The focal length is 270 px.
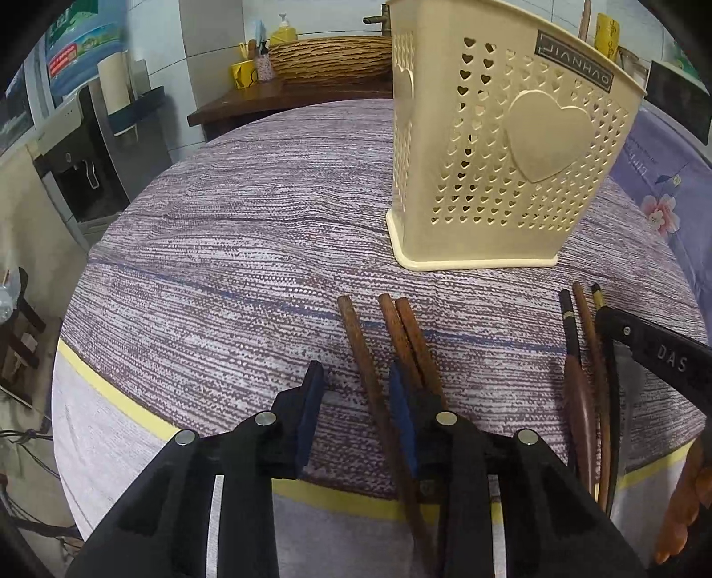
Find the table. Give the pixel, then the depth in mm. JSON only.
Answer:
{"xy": [245, 267], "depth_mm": 170}

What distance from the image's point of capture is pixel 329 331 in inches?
5.61

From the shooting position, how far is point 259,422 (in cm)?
7.1

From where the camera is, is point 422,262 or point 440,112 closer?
point 440,112

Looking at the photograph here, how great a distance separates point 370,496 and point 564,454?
0.105 metres

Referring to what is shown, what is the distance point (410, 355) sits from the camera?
0.129 m

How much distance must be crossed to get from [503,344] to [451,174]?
9.4 cm

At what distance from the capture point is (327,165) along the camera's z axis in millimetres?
246

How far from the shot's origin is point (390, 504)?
9.2 cm

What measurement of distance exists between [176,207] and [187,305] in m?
0.137

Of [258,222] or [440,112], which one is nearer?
[440,112]

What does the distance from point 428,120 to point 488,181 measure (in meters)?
0.046

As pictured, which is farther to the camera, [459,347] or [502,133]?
[459,347]

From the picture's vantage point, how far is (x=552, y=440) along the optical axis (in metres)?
0.101

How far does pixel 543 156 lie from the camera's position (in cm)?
9.7

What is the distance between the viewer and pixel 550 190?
0.116 metres

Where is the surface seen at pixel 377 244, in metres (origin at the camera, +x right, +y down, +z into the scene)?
(0.014, -0.036, 0.179)

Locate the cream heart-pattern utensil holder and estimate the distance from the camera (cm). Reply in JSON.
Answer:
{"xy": [503, 178], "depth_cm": 11.2}

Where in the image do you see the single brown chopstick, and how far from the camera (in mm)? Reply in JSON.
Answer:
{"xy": [356, 338], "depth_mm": 137}

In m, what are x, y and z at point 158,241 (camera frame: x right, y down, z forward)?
(-0.175, -0.050, 0.190)
